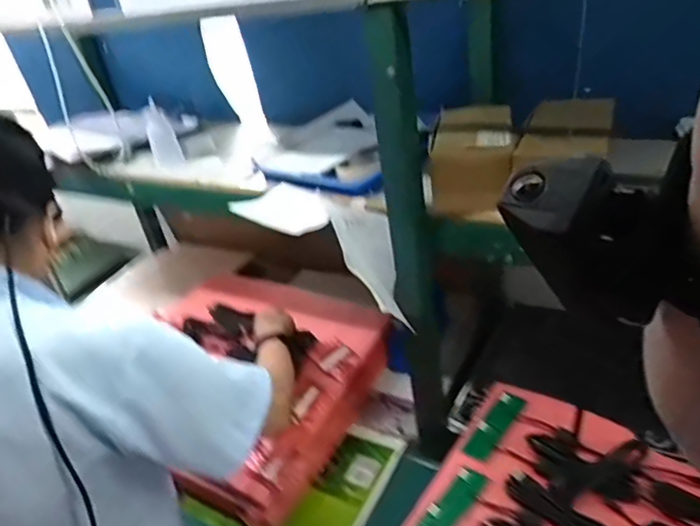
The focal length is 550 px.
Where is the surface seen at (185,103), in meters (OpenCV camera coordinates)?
(-0.379, -0.369, 1.268)

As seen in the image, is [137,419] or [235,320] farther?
[235,320]

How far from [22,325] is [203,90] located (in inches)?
30.14

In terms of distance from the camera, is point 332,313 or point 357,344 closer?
point 357,344

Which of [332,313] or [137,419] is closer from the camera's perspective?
[137,419]

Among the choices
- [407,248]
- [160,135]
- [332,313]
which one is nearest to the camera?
[407,248]

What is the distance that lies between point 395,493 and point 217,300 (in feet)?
1.824

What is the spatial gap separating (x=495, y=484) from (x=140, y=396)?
0.479m

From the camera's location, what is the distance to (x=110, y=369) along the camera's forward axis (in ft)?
2.048

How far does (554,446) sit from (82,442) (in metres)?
0.616

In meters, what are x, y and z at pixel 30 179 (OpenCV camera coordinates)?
(-0.397, -0.104, 0.682)

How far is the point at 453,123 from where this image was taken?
783 millimetres

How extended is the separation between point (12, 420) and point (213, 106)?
0.837 meters

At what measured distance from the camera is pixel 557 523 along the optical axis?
69.3 centimetres

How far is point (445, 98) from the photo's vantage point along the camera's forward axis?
3.326ft

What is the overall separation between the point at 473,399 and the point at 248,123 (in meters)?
0.742

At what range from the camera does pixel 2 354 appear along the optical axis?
0.580m

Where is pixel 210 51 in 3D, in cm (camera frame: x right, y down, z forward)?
(-28.4, -43.2, 112.3)

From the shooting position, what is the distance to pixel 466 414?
3.311 ft

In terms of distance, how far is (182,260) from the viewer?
1.731m

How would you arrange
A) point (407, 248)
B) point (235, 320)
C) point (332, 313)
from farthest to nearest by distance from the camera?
point (332, 313) → point (235, 320) → point (407, 248)

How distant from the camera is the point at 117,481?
691mm

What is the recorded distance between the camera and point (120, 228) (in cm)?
178.5
